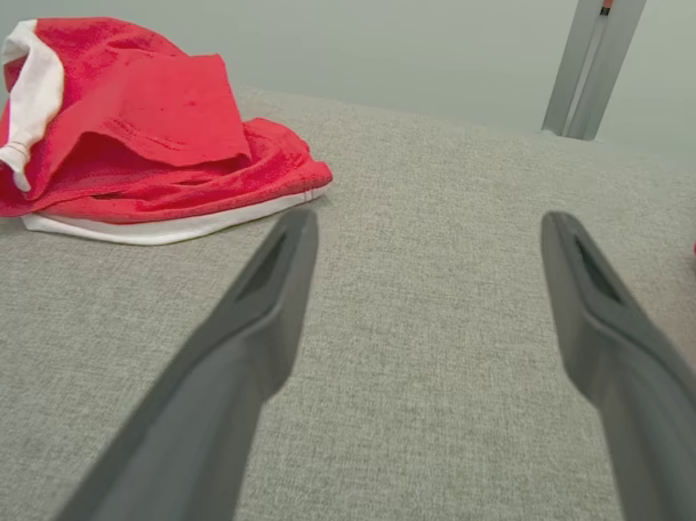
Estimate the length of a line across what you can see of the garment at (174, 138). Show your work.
Actual size ≈ 16.7 cm
Endpoints: (3, 114), (314, 158)
Apparent size = √((314 - 3)² + (158 - 114)²) = 314 px
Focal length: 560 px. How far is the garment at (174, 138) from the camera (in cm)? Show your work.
Depth = focal length · actual size / apparent size = 560 · 16.7 / 314 = 29.8 cm
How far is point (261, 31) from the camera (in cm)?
74.2
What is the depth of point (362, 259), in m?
0.287
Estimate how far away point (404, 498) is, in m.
0.194
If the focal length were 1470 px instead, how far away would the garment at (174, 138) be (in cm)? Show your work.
Depth = focal length · actual size / apparent size = 1470 · 16.7 / 314 = 78.2 cm
